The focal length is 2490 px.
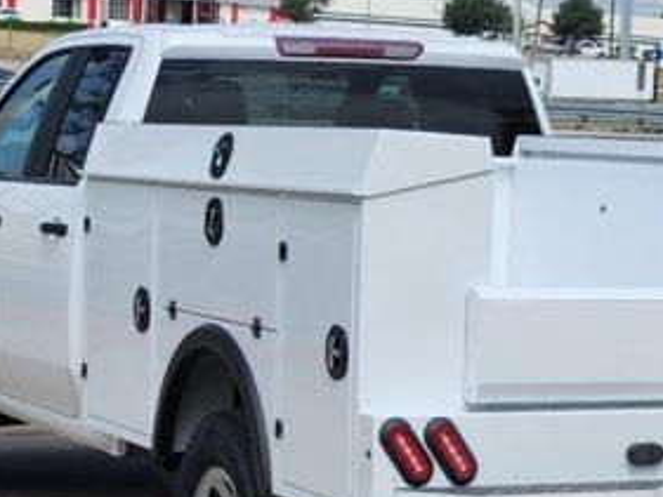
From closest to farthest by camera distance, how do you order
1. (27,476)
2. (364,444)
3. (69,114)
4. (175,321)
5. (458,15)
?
(364,444) → (175,321) → (69,114) → (27,476) → (458,15)

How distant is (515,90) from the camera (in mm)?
9983

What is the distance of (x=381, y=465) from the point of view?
22.8 feet

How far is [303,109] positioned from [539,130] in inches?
39.8

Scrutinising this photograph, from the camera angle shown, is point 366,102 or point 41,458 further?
point 41,458

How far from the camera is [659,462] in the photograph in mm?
7285

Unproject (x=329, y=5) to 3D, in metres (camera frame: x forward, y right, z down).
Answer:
(75.27, -0.06, -7.31)

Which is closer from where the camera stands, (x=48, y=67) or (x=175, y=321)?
(x=175, y=321)

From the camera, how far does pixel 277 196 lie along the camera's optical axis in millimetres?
7514

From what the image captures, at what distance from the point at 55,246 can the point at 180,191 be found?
1.31 metres

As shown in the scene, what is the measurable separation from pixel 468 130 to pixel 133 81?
53.3 inches

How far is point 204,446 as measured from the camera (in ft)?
26.3

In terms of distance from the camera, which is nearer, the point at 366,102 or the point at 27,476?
the point at 366,102

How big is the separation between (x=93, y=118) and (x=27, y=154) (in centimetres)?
55

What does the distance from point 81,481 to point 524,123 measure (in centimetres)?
323

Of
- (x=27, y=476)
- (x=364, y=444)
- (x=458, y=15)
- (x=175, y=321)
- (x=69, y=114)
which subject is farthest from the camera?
(x=458, y=15)

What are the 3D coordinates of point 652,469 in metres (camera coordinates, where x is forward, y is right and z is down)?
(7.28, 0.95, 0.65)

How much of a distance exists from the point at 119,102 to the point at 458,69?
1374 mm

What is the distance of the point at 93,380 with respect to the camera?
9132 mm

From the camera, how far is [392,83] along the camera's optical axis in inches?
382

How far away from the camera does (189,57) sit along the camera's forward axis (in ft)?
31.1

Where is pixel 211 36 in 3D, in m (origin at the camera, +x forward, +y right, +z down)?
(9.54, -0.46, -0.81)

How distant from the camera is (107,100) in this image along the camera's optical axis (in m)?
9.62
